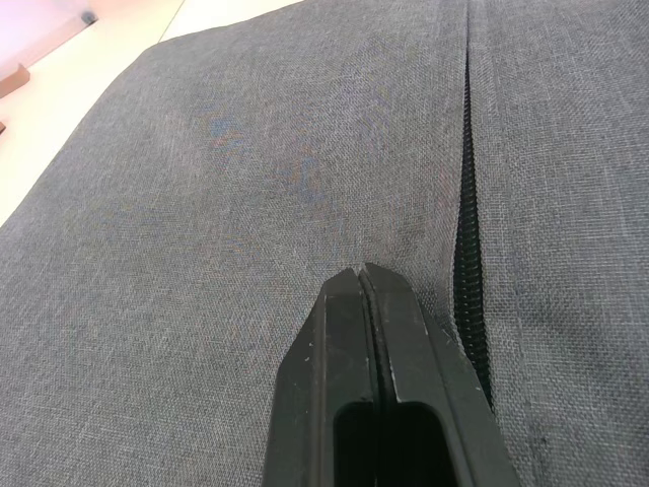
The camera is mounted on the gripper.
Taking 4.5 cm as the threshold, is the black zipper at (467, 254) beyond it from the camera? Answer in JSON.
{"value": true}
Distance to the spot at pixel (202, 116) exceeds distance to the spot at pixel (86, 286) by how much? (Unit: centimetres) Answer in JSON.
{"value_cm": 2.5}
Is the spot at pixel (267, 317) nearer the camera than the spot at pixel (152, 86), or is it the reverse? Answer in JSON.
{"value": "spot at pixel (267, 317)"}
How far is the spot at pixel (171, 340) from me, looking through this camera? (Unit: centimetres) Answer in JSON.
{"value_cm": 10.2}
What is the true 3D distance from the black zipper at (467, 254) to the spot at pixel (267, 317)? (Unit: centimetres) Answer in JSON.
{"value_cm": 4.9}
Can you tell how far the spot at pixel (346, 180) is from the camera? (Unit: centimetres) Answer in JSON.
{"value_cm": 10.8}
